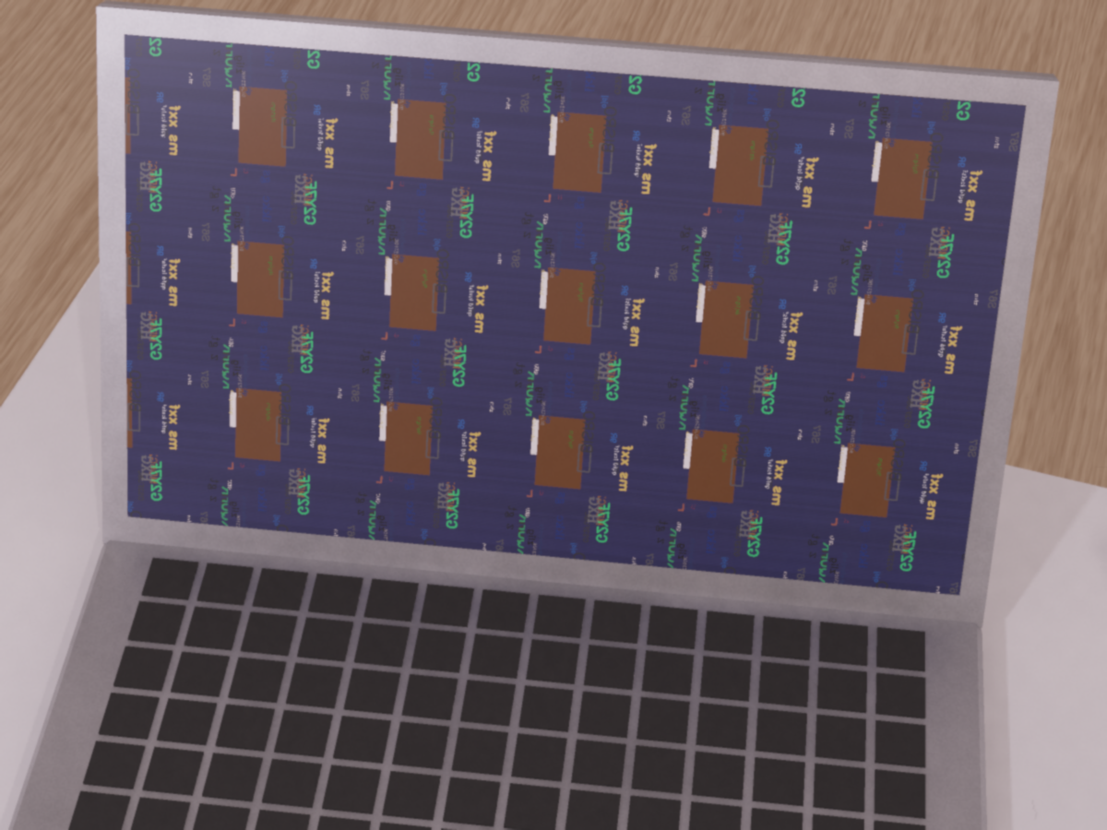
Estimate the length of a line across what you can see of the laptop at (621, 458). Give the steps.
Real size ≈ 30.1 cm
Endpoints: (101, 418), (1001, 488)
Size in pixels = √((1001 - 101)² + (488 - 418)²) = 903 px
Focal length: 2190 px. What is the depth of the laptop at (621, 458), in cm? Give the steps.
Depth = focal length · real size / size in pixels = 2190 · 30.1 / 903 = 73.0 cm
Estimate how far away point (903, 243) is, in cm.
69.2
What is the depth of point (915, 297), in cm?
69.7
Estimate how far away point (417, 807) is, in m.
0.680
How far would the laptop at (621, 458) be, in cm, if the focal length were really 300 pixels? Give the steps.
Depth = focal length · real size / size in pixels = 300 · 30.1 / 903 = 10.0 cm
